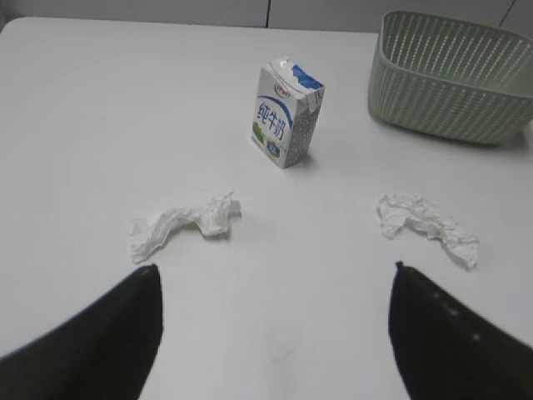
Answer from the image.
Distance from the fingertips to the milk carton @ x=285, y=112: 311 mm.
